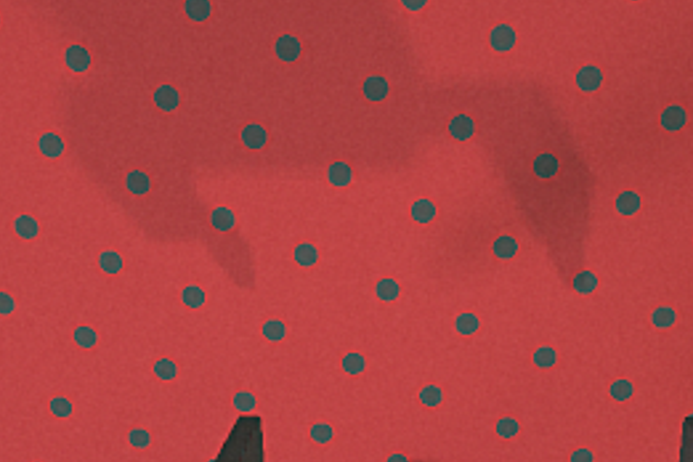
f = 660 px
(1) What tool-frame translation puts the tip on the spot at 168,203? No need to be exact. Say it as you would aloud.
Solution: nine centimetres to the left / four centimetres up / seven centimetres forward
